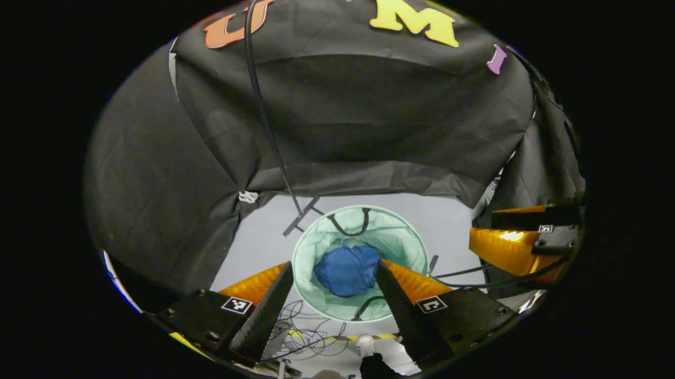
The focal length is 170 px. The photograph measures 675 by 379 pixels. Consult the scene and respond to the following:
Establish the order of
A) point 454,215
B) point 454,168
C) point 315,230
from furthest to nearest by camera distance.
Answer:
point 454,215 > point 454,168 > point 315,230

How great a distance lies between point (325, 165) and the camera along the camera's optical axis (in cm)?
77.8

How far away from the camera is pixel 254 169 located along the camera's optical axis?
815 mm

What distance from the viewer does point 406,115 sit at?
1.746 feet

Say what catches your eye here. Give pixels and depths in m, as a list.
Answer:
- grey floor [253,247]: 0.792 m
- round pale-green fabric laundry hamper [307,247]: 0.357 m

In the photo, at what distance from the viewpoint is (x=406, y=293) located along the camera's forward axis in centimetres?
8.8

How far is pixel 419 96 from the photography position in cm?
45.3

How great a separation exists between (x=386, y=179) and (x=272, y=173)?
61.7 cm

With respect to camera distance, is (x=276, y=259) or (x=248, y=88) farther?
(x=276, y=259)

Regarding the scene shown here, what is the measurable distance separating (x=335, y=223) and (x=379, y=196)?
2.118ft

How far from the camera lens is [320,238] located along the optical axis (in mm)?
391

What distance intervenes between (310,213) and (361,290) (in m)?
0.574

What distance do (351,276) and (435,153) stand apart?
68.4cm

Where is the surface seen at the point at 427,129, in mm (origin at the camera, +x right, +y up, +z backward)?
(372, 296, -570)

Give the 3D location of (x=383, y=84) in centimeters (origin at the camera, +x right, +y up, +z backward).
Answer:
(15.5, 40.9, -43.3)

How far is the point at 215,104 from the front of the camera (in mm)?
458

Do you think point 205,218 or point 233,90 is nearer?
point 233,90

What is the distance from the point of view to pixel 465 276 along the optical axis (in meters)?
0.591
